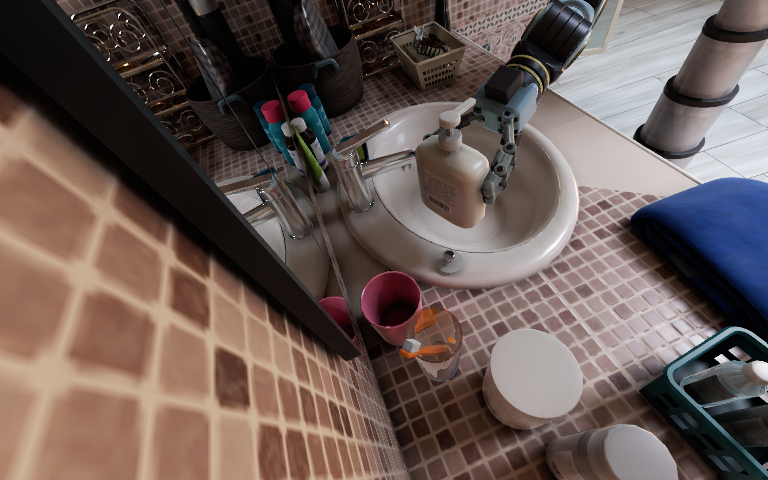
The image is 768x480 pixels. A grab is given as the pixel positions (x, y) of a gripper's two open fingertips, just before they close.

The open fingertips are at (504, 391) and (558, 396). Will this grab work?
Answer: No

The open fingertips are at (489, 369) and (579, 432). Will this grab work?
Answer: No

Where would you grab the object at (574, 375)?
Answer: [[491, 346], [572, 414]]

